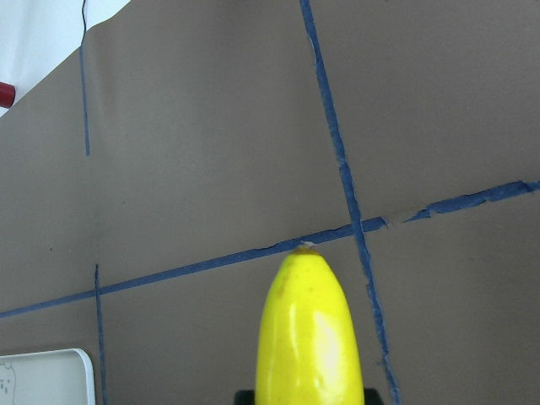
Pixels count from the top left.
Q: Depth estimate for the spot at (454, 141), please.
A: It's roughly 29.9 centimetres from the lens.
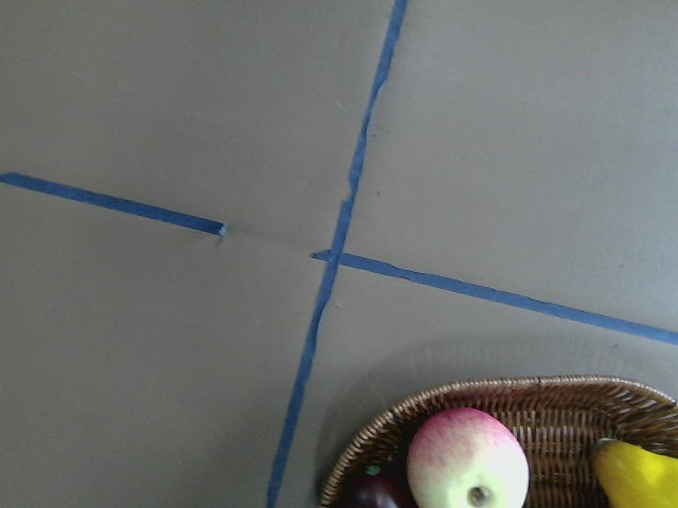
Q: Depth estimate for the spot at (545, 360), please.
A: It's roughly 35.3 centimetres from the lens.
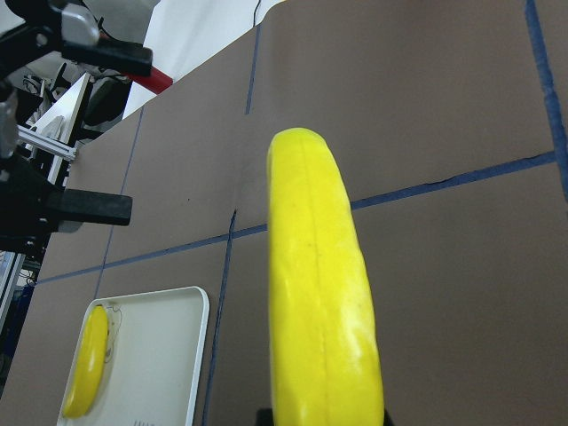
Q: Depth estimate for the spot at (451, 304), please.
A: It's roughly 34.2 centimetres from the lens.
